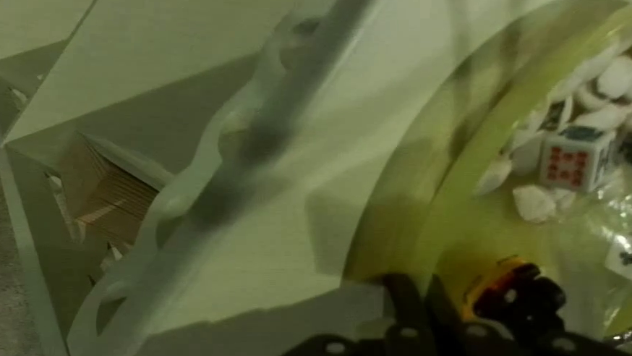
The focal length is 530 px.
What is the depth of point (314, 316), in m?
0.162
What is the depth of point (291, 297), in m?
0.154
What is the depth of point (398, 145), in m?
0.149
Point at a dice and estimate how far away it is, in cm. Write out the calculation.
Location: (578, 164)
Edges: (575, 190), (581, 126)
Size in pixels = sqrt((581 - 575)^2 + (190 - 126)^2) = 64 px
Actual size: about 1.9 cm
Depth = focal length * actual size / size in pixels = 530 * 1.9 / 64 = 15.7 cm
